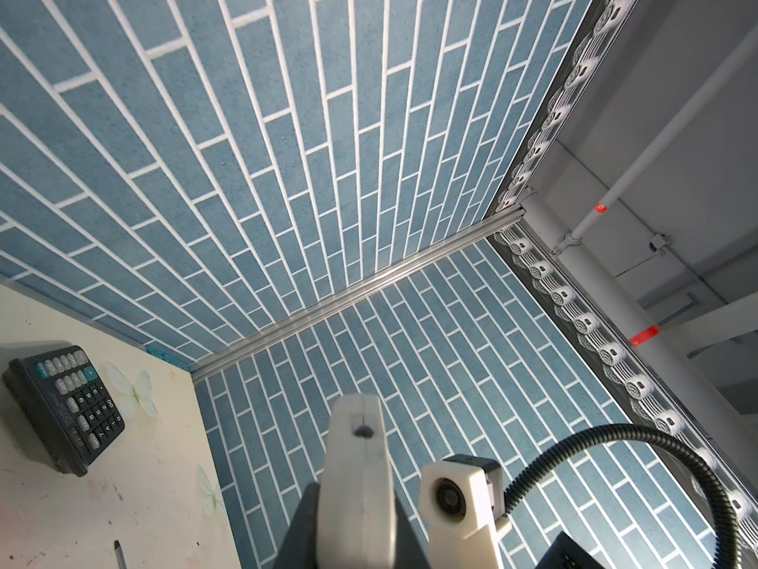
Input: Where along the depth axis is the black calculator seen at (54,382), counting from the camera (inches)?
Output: about 13.4 in
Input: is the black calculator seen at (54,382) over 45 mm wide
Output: yes
